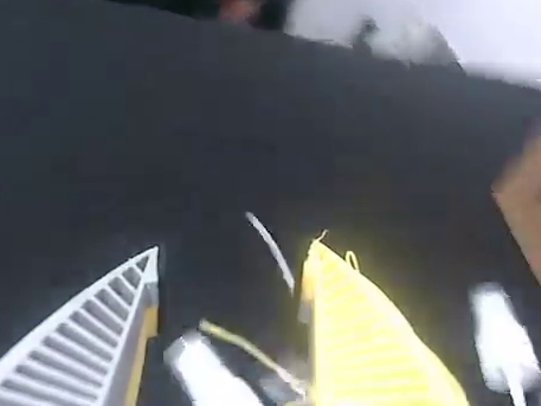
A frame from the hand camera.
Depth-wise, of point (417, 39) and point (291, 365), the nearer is point (291, 365).
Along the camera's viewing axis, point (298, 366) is 23.8 centimeters out.
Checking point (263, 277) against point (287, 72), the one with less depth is point (263, 277).
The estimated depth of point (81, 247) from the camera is 25.3 centimeters.
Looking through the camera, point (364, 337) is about 10.2 centimeters away.
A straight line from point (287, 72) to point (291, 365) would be 24.7 centimeters long.
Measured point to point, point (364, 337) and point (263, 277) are 16.9 centimeters apart.
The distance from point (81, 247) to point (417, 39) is 158.0 centimeters.
